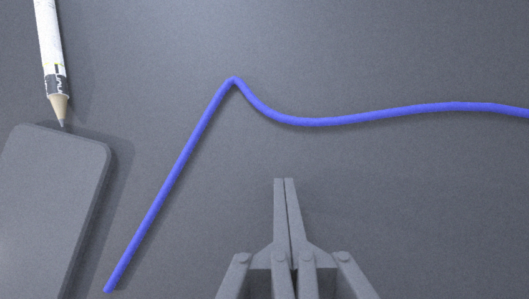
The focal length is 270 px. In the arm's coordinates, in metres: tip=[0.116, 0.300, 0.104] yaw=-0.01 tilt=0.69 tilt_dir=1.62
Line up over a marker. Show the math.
Marker: at (52, 56)
Spot straight below the gripper: (283, 192)
Offset right in the picture ≈ -0.158 m
Offset up in the picture ≈ 0.095 m
Picture right, in the arm's axes = (cos(yaw), sin(yaw)) = (cos(-0.01), sin(-0.01)) = (1.000, -0.010)
Picture up, in the arm's axes = (-sin(yaw), cos(yaw)) = (0.010, 1.000)
Move = offset right × picture right + offset up × picture up = -0.158 × (1.000, -0.010) + 0.095 × (0.010, 1.000) = (-0.157, 0.097) m
Target = tip + move = (0.116, 0.300) + (-0.157, 0.097) = (-0.041, 0.397) m
Distance to move = √((-0.157)² + 0.097²) = 0.185 m
Lined up to begin with (within 0.02 m)? 0.185 ≥ 0.02, so no
